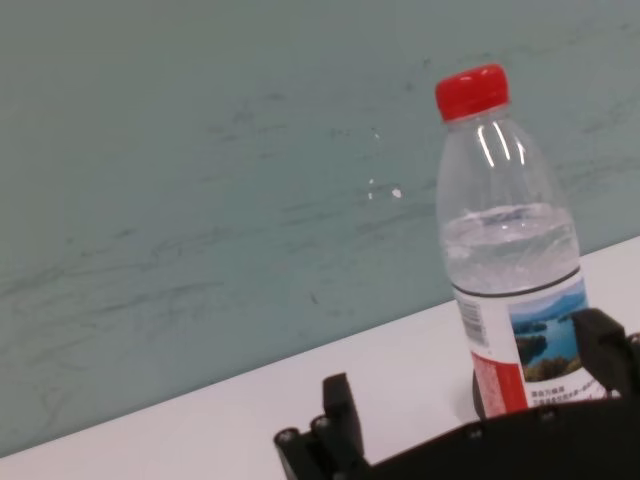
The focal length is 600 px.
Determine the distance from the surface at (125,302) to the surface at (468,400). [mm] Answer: 311mm
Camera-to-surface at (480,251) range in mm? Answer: 285mm
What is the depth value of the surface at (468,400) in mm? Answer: 435mm
